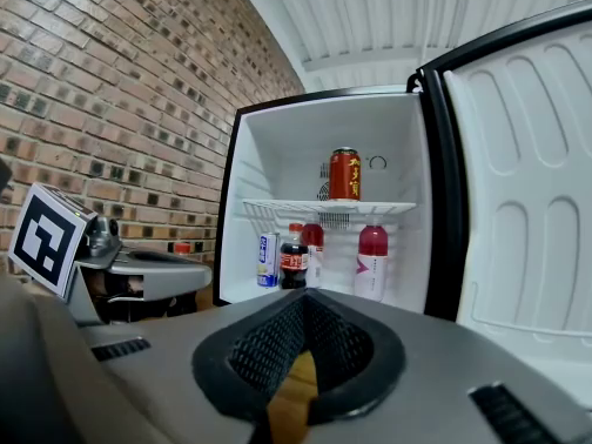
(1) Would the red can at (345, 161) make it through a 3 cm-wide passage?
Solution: no
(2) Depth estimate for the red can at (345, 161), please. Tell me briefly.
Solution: Roughly 34.5 cm.
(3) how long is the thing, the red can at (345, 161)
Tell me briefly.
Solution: Maybe 10.6 cm.
